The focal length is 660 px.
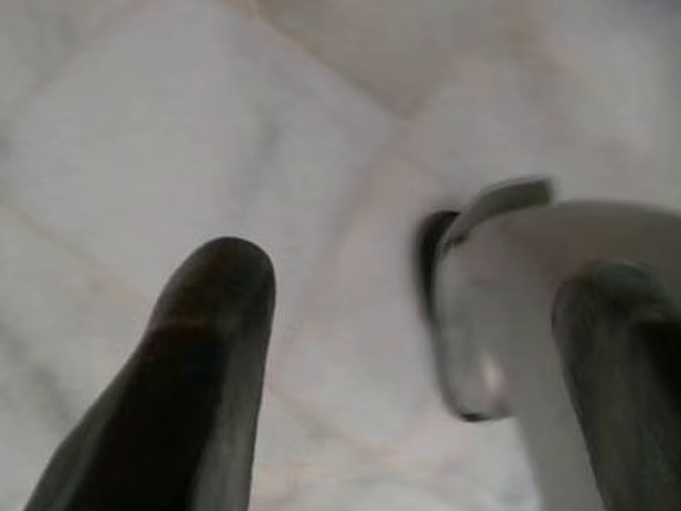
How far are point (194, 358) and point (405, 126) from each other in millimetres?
566

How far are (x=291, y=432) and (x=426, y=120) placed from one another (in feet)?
1.094

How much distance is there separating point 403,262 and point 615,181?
213mm

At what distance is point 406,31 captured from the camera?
23.75 inches

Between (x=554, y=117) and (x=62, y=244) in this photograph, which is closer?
(x=554, y=117)

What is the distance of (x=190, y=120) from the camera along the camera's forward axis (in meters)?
0.634

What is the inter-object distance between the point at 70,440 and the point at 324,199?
0.570 m

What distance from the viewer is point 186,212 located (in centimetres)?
64.5

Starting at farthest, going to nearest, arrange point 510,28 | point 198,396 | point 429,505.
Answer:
point 429,505
point 510,28
point 198,396

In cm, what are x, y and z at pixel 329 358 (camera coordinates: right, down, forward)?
(-1.1, 10.1, 64.4)

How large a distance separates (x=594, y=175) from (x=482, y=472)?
30.9 centimetres

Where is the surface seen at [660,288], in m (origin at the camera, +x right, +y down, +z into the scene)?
(0.048, 0.005, 0.095)

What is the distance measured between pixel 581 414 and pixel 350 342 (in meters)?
0.543

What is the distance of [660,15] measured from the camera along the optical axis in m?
0.582

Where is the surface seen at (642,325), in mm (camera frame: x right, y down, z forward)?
(36, 8, 76)

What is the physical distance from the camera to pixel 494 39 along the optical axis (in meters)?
0.597

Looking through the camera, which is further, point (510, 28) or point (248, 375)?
point (510, 28)

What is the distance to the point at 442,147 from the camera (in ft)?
2.008

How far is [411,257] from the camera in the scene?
0.626 metres

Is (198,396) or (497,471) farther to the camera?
(497,471)

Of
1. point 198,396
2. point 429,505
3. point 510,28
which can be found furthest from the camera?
point 429,505

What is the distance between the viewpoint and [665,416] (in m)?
0.067

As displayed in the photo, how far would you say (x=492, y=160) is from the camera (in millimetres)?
609
